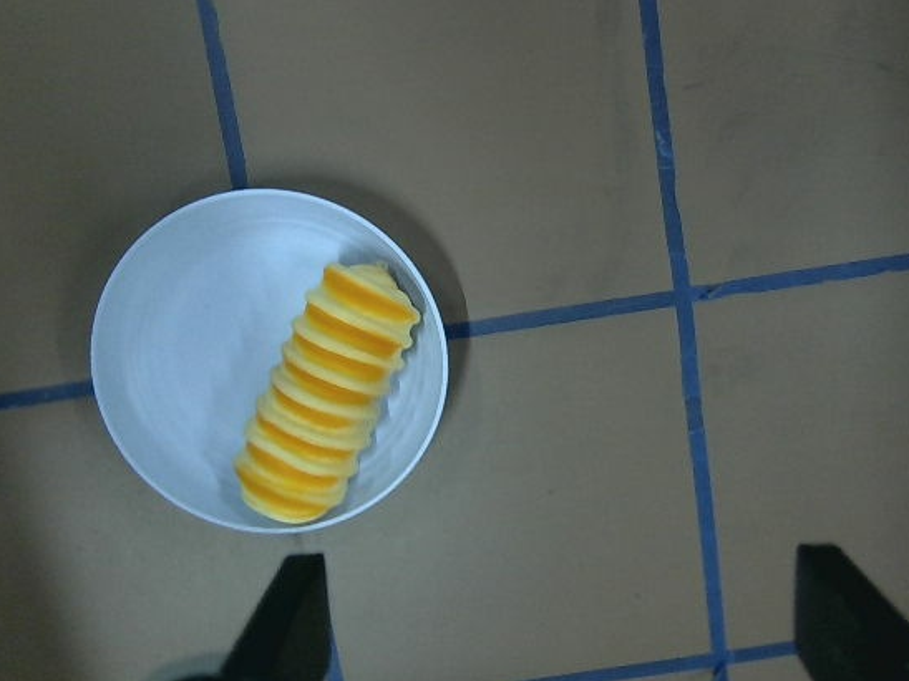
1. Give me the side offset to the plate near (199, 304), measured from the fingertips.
19.2 centimetres left.
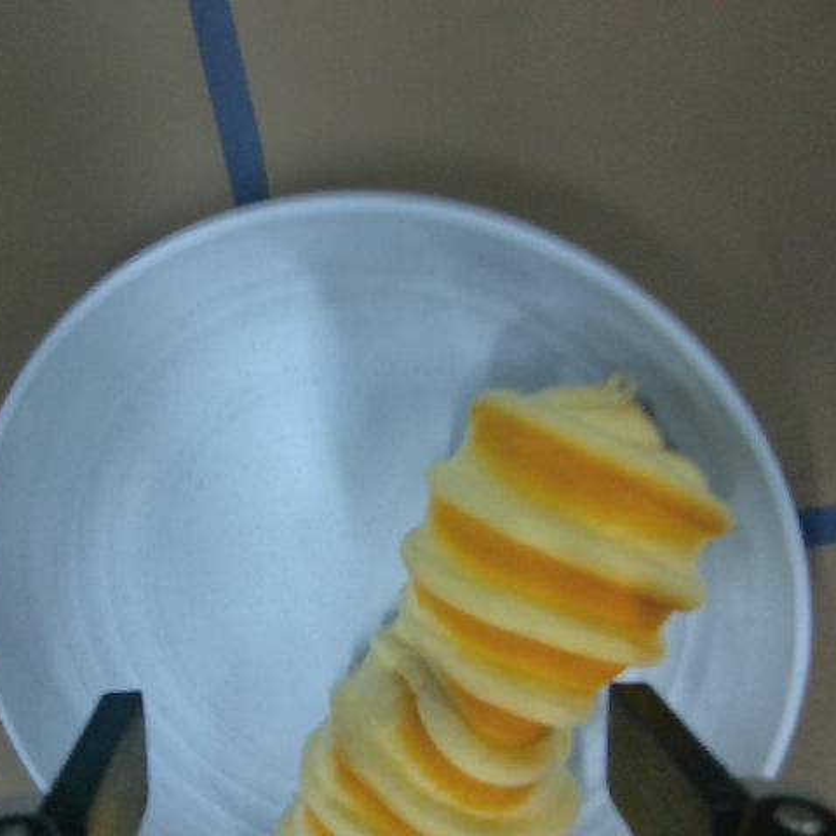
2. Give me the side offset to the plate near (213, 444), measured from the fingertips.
3.8 centimetres left.
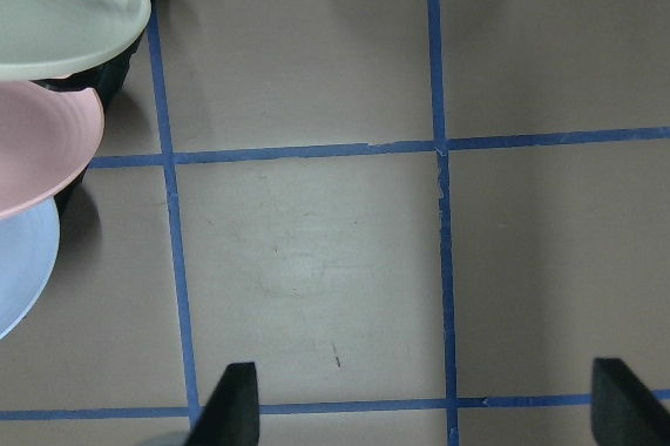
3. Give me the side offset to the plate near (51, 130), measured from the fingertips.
27.7 centimetres left.
